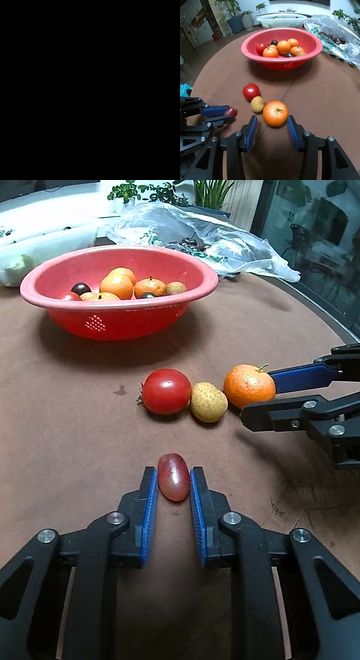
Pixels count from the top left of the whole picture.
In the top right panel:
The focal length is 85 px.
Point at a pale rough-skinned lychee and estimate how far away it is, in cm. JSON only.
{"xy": [257, 104], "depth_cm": 13.2}
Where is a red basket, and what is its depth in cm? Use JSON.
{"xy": [313, 41], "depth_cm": 16.3}
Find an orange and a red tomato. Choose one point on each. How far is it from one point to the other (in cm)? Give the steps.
Orange: at (275, 113), depth ≈ 11.6 cm
Red tomato: at (251, 91), depth ≈ 14.1 cm
Gap in the image plane ≈ 5.2 cm
Depth gap = 14.1 − 11.6 = 2.5 cm
Straight-line distance = √(gap in the image plane² + depth gap²) = √(5.2² + 2.5²) = 5.8 cm
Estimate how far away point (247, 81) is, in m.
0.188
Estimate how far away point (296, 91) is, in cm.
15.8
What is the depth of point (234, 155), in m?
0.051
